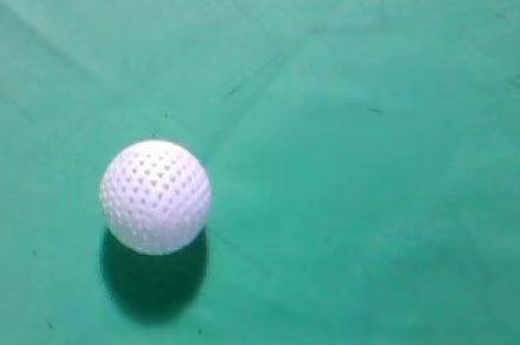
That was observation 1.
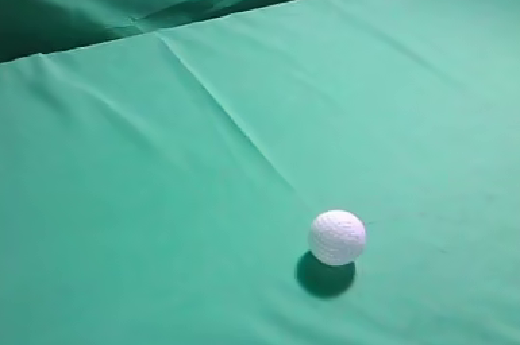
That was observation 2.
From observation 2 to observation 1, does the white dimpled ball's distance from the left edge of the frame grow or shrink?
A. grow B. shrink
B
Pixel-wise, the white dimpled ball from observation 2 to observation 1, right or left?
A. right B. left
B
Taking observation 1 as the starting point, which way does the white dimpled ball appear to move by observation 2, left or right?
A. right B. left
A
